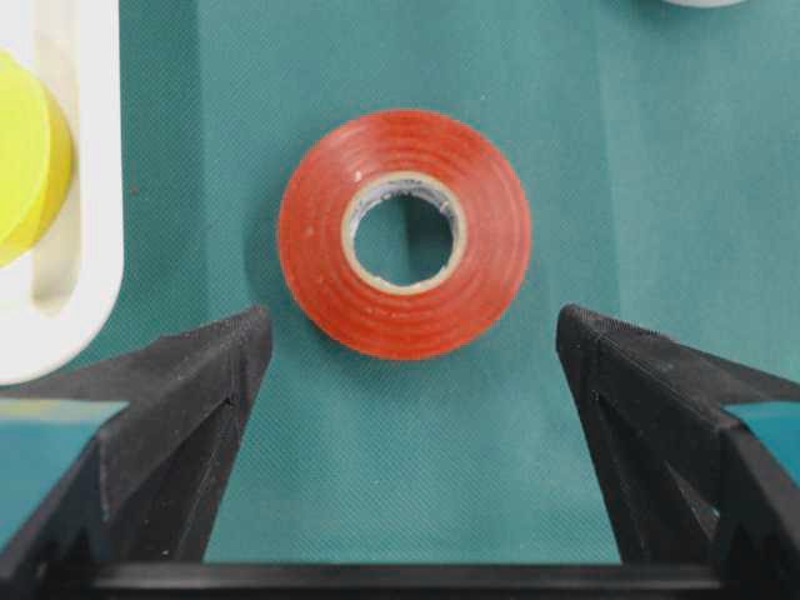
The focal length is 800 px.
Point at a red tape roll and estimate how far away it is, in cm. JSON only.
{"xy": [423, 155], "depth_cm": 23.4}
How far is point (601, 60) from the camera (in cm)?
25.9
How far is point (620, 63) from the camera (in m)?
0.259
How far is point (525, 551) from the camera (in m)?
0.237
